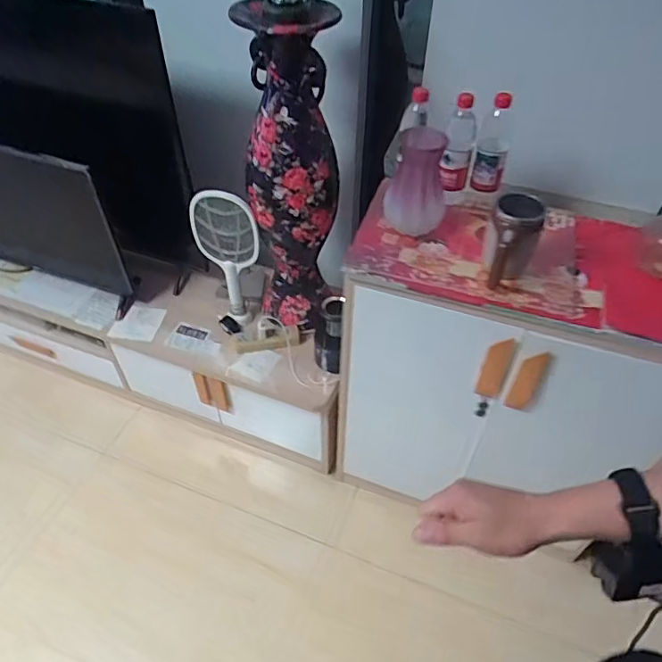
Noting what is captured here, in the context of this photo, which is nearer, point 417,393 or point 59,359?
point 417,393

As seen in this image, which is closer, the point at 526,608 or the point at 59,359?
the point at 526,608

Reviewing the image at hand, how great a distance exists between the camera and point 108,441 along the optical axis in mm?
1672

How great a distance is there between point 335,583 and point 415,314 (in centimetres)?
82.6

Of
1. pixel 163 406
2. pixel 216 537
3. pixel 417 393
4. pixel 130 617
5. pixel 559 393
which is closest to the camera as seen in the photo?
pixel 559 393

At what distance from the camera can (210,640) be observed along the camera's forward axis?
1.274m

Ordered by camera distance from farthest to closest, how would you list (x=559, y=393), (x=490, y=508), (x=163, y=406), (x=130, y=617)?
(x=163, y=406)
(x=130, y=617)
(x=559, y=393)
(x=490, y=508)

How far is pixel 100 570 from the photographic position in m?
1.383

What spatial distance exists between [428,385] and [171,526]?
0.863m

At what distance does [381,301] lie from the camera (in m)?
0.998

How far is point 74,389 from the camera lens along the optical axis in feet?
5.850

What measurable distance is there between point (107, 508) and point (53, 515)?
14.4cm

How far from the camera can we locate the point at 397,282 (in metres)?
0.955

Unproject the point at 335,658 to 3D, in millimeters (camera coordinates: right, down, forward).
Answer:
(10, 795, 1262)

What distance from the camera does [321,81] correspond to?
1.011 metres

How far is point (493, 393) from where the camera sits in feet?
3.499

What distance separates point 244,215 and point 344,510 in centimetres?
91.9

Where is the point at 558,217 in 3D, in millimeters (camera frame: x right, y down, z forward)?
(474, -237, 1086)

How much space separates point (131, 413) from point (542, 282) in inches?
52.96

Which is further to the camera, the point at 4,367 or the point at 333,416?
the point at 4,367

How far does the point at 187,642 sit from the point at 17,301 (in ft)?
3.447

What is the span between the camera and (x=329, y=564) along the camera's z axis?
142.5 centimetres

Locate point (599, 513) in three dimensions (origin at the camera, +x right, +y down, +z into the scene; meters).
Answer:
(0.230, 0.156, 0.445)
